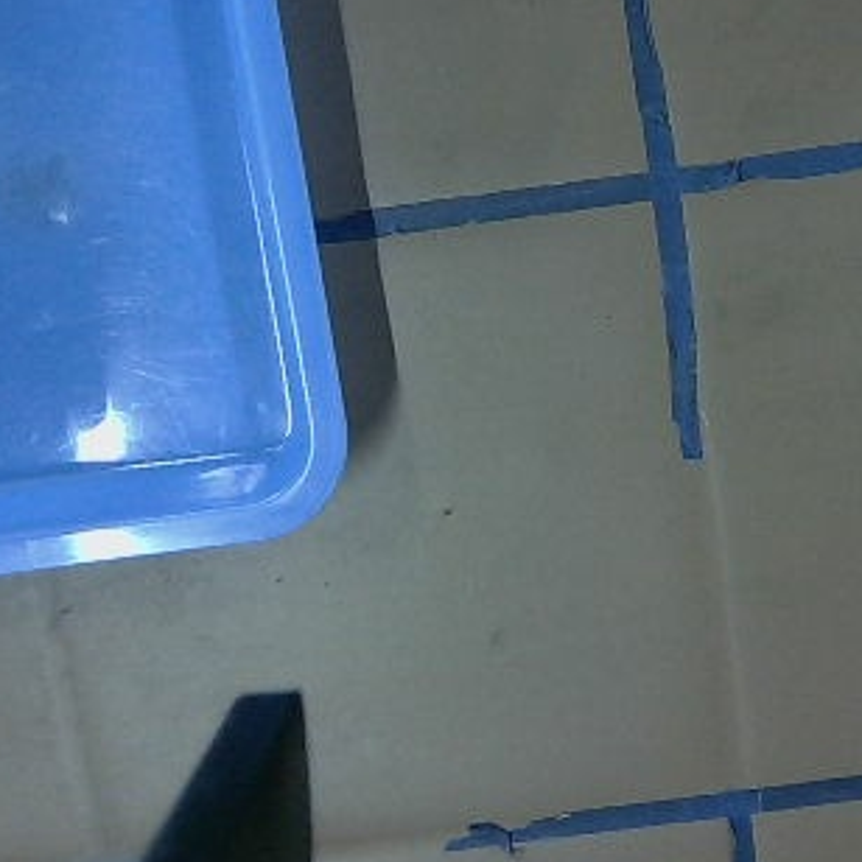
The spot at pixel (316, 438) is 3.4 centimetres above the tabletop.
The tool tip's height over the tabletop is 30.7 centimetres.
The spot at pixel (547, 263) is 0.0 centimetres above the tabletop.
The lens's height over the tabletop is 45.5 centimetres.
